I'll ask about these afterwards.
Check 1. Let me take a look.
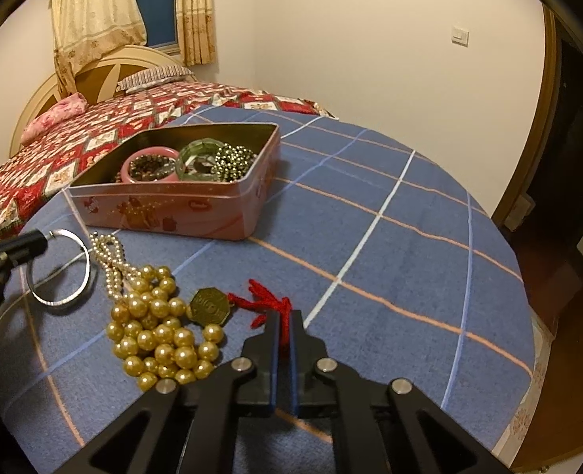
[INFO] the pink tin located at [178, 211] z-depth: 16.9 centimetres.
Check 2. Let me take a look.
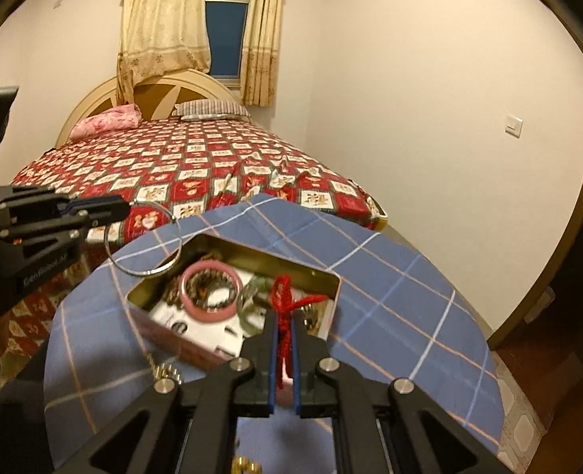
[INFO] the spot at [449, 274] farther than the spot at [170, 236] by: 85.2 centimetres.
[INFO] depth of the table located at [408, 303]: 31.7 centimetres.
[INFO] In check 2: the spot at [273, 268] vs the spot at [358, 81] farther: The spot at [358, 81].
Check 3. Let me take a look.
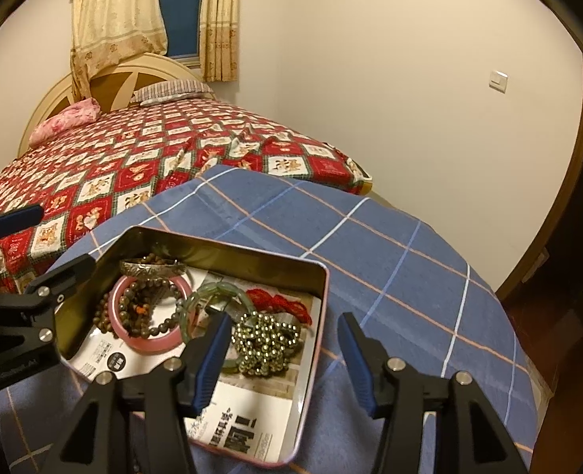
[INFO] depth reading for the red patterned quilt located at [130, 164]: 42.2 centimetres.
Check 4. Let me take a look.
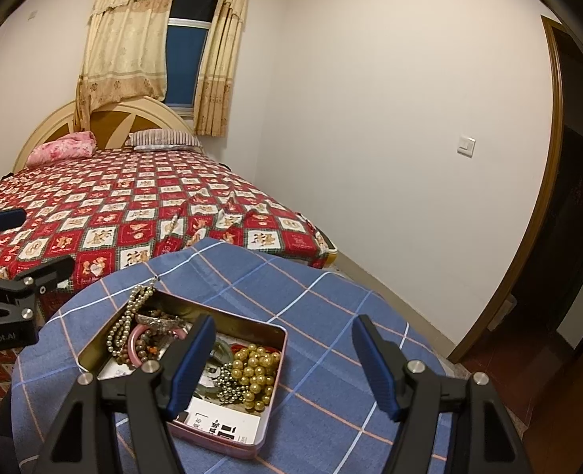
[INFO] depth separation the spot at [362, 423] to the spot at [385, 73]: 101.6 centimetres.
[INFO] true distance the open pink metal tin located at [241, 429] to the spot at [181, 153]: 187.6 centimetres.
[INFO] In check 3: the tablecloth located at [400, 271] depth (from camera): 26.0 centimetres.
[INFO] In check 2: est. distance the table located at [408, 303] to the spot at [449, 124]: 127.9 centimetres.
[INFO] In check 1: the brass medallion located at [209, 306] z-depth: 12.6 centimetres.
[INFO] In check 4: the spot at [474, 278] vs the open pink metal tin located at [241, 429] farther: The spot at [474, 278].
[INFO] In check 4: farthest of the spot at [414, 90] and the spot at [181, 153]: The spot at [181, 153].
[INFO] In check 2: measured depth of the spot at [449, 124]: 105.7 centimetres.
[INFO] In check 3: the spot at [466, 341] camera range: 18.4 centimetres.
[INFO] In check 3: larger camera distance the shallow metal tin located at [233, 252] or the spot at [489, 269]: The spot at [489, 269].
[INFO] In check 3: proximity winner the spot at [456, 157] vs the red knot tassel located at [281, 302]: The red knot tassel located at [281, 302].
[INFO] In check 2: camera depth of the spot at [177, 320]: 24.4 centimetres.
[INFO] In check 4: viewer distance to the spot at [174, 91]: 183.4 centimetres.
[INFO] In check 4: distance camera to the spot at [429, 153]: 111.7 centimetres.
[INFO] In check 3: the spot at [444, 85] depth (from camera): 87.0 centimetres.
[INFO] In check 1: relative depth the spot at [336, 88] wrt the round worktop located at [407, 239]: 127.6 centimetres.
